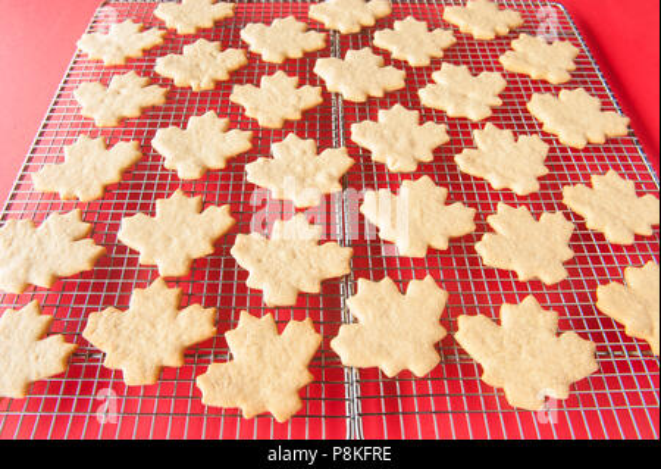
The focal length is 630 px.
Along its longest axis, how long is the maple leaf shaped cookie located at 526,353 (m)? Round it. Reply in plain English.
Probably 0.07 m.
What is the depth value of the maple leaf shaped cookie located at 526,353 (m)? Round it. Reply in plain English.
The maple leaf shaped cookie located at 526,353 sits about 0.33 m away.
